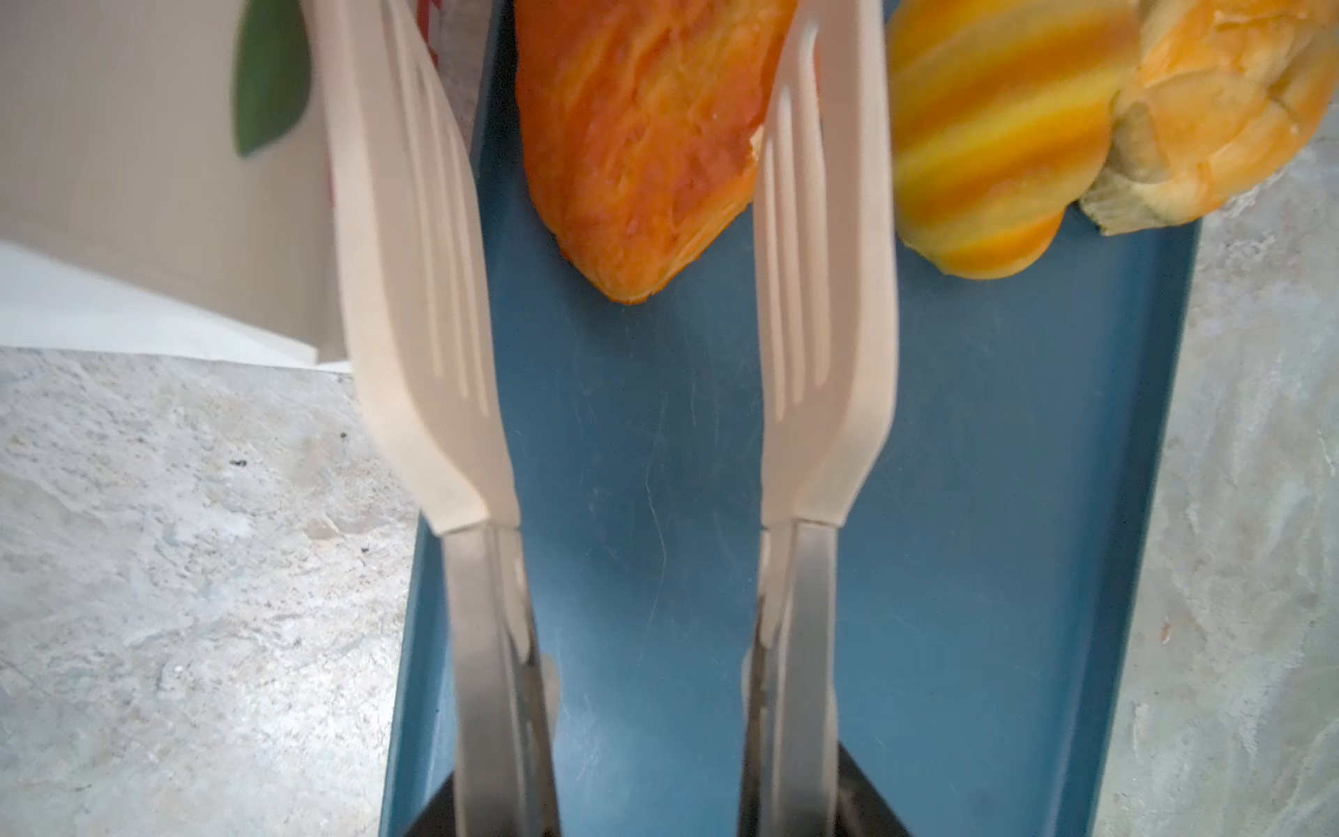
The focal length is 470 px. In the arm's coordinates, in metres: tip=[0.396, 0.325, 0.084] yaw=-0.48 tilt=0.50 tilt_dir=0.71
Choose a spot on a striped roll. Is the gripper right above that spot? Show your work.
Striped roll: pixel (999, 130)
Going straight down, the gripper lands at: (604, 617)
Offset right in the picture ≈ 0.101 m
Offset up in the picture ≈ 0.130 m
Picture right, in the arm's axes = (cos(yaw), sin(yaw)) = (cos(-0.48), sin(-0.48)) = (0.887, -0.462)
Picture up, in the arm's axes = (-sin(yaw), cos(yaw)) = (0.462, 0.887)
Move = offset right × picture right + offset up × picture up = 0.101 × (0.887, -0.462) + 0.130 × (0.462, 0.887) = (0.150, 0.069) m
Goal = tip + move = (0.396, 0.325) + (0.150, 0.069) = (0.546, 0.394) m
Distance to move = √(0.150² + 0.069²) = 0.165 m
Lined up (within 0.02 m)? 0.165 ≥ 0.02, so no
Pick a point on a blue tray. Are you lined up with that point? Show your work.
Blue tray: pixel (653, 580)
Going straight down, the gripper lands at: (604, 617)
Offset right in the picture ≈ 0.016 m
Offset up in the picture ≈ 0.011 m
Picture right, in the arm's axes = (cos(yaw), sin(yaw)) = (cos(-0.48), sin(-0.48)) = (0.887, -0.462)
Picture up, in the arm's axes = (-sin(yaw), cos(yaw)) = (0.462, 0.887)
Move = offset right × picture right + offset up × picture up = 0.016 × (0.887, -0.462) + 0.011 × (0.462, 0.887) = (0.019, 0.002) m
Goal = tip + move = (0.396, 0.325) + (0.019, 0.002) = (0.415, 0.327) m
Distance to move = √(0.019² + 0.002²) = 0.019 m
Lined up (within 0.02 m)? 0.019 < 0.02, so yes
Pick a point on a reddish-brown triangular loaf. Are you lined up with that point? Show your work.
Reddish-brown triangular loaf: pixel (636, 144)
Going straight down, the gripper lands at: (604, 617)
Offset right in the picture ≈ 0.003 m
Offset up in the picture ≈ 0.121 m
Picture right, in the arm's axes = (cos(yaw), sin(yaw)) = (cos(-0.48), sin(-0.48)) = (0.887, -0.462)
Picture up, in the arm's axes = (-sin(yaw), cos(yaw)) = (0.462, 0.887)
Move = offset right × picture right + offset up × picture up = 0.003 × (0.887, -0.462) + 0.121 × (0.462, 0.887) = (0.059, 0.106) m
Goal = tip + move = (0.396, 0.325) + (0.059, 0.106) = (0.455, 0.431) m
Distance to move = √(0.059² + 0.106²) = 0.121 m
Lined up (within 0.02 m)? 0.121 ≥ 0.02, so no
